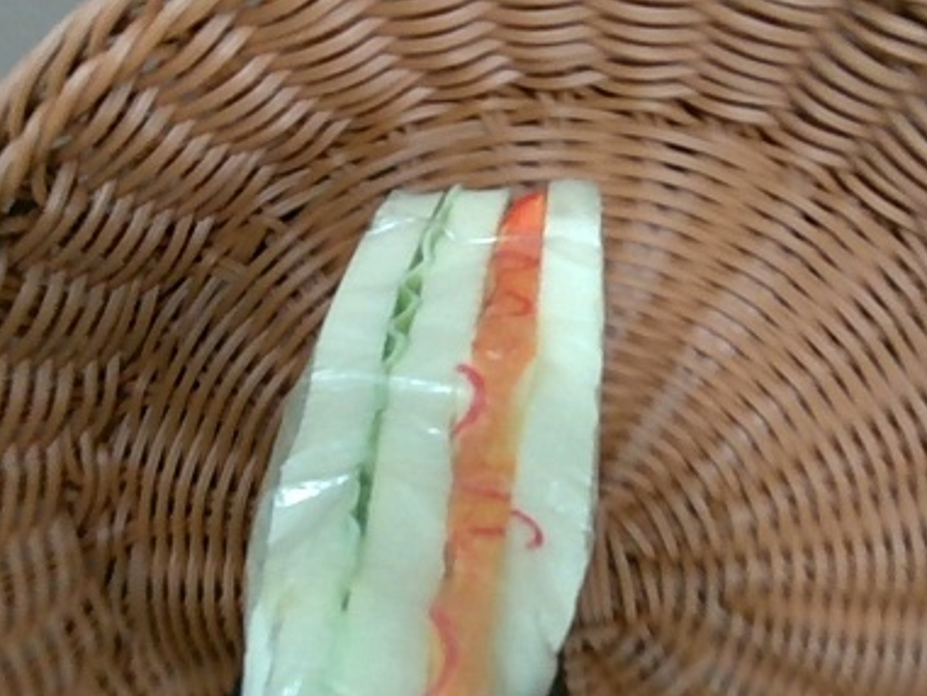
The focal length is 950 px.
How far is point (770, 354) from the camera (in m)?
0.221
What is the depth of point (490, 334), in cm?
15.4
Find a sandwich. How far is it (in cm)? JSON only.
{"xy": [427, 560], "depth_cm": 13.2}
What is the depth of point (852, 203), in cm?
21.4
